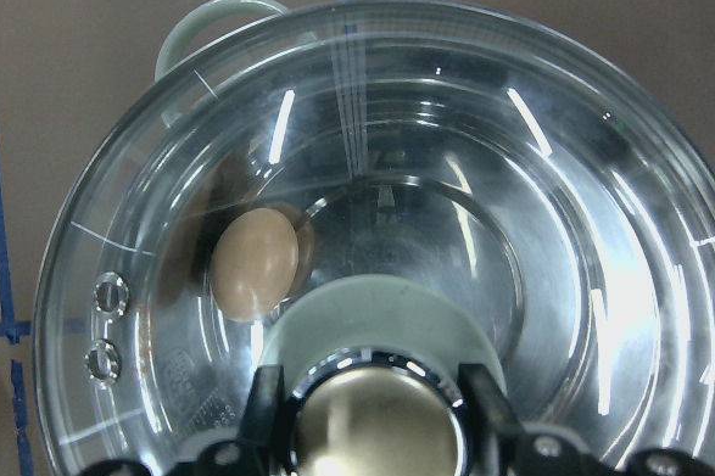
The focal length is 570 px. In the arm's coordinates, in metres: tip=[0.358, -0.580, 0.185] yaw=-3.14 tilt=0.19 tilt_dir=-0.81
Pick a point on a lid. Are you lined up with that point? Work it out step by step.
Lid: at (445, 146)
Where the gripper would land: (369, 396)
Offset right in the image ≈ 0.029 m
Offset up in the image ≈ 0.080 m
Image right, in the arm's axes = (cos(yaw), sin(yaw)) = (cos(-3.14), sin(-3.14)) = (-1.000, -0.002)
Image up, in the arm's axes = (-sin(yaw), cos(yaw)) = (0.002, -1.000)
Move = offset right × image right + offset up × image up = 0.029 × (-1.000, -0.002) + 0.080 × (0.002, -1.000) = (-0.029, -0.080) m
Goal = tip + move = (0.358, -0.580) + (-0.029, -0.080) = (0.329, -0.660) m
Distance to move = √((-0.029)² + (-0.080)²) = 0.085 m
Lined up (within 0.02 m)? 0.085 ≥ 0.02, so no
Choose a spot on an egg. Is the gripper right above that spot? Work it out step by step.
Egg: at (253, 268)
Where the gripper would land: (369, 396)
Offset right in the image ≈ -0.062 m
Offset up in the image ≈ 0.025 m
Image right, in the arm's axes = (cos(yaw), sin(yaw)) = (cos(-3.14), sin(-3.14)) = (-1.000, -0.002)
Image up, in the arm's axes = (-sin(yaw), cos(yaw)) = (0.002, -1.000)
Move = offset right × image right + offset up × image up = -0.062 × (-1.000, -0.002) + 0.025 × (0.002, -1.000) = (0.062, -0.025) m
Goal = tip + move = (0.358, -0.580) + (0.062, -0.025) = (0.420, -0.605) m
Distance to move = √(0.062² + (-0.025)²) = 0.067 m
Lined up (within 0.02 m)? 0.067 ≥ 0.02, so no
